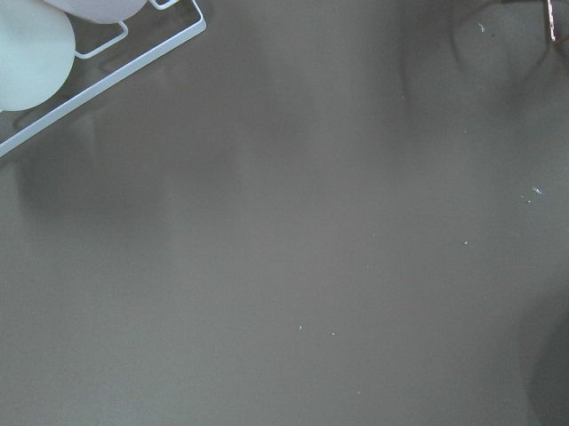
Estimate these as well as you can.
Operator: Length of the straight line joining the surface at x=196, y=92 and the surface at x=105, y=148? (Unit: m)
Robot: 0.085 metres
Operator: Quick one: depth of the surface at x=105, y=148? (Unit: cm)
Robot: 32.9 centimetres
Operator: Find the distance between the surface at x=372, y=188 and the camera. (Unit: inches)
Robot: 12.9 inches
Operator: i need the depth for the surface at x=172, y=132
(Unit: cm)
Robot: 32.9 centimetres
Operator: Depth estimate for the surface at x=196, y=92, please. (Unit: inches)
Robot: 13.0 inches
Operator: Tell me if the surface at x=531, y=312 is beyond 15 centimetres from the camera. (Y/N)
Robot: Y
